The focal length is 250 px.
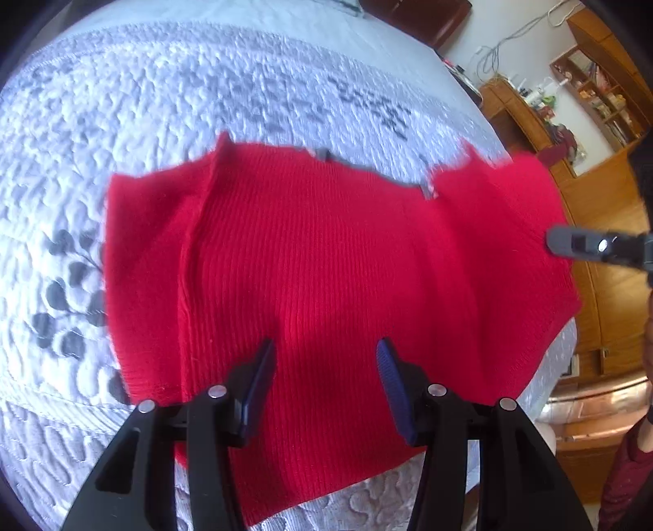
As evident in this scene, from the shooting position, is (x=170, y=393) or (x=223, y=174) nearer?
(x=170, y=393)

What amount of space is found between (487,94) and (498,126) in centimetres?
29.2

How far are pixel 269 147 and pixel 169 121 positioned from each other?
11.2cm

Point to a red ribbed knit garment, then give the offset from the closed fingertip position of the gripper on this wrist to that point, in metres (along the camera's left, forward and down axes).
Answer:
(326,245), offset (-0.001, 0.041, -0.057)

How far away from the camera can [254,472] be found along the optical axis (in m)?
0.10

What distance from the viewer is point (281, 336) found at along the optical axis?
0.446 feet

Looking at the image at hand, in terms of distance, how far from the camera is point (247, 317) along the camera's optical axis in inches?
5.05

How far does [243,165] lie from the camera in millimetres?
161

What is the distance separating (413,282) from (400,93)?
0.48 metres

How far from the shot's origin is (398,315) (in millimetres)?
180

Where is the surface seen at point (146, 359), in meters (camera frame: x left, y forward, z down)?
(0.089, 0.096, 0.040)

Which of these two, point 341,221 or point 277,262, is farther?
point 341,221

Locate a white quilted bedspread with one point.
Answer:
(143, 102)

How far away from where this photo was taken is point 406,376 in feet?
0.28

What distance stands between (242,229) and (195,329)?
6.5cm

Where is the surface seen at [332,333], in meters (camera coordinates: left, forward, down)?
(-0.004, 0.150, 0.034)

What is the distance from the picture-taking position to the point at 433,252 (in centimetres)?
22.2

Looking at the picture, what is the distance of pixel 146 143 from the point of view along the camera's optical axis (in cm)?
15.2

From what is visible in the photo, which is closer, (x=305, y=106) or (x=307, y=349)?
(x=307, y=349)
